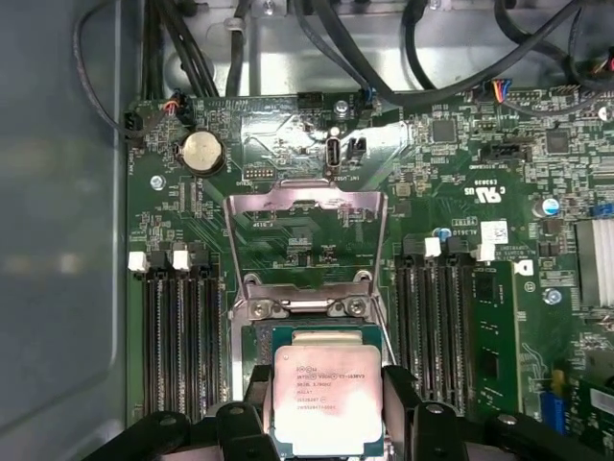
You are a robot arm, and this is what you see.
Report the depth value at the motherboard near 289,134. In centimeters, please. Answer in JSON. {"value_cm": 19}
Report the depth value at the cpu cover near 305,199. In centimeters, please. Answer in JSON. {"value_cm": 19}
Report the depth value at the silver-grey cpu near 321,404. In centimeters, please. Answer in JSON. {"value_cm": 15}
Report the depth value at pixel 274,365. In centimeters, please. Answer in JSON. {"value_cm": 15}
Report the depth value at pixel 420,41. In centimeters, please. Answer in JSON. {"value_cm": 21}
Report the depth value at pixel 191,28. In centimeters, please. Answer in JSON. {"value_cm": 22}
